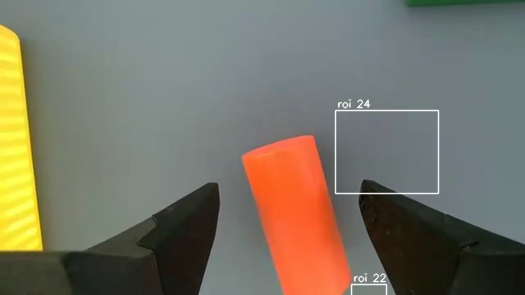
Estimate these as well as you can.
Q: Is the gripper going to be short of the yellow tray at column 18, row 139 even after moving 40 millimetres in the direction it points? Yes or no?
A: No.
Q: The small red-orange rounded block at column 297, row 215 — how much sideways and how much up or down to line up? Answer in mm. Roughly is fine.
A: Right by 2 millimetres / down by 2 millimetres.
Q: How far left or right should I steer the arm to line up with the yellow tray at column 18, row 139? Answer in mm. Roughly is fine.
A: Left by 132 millimetres.
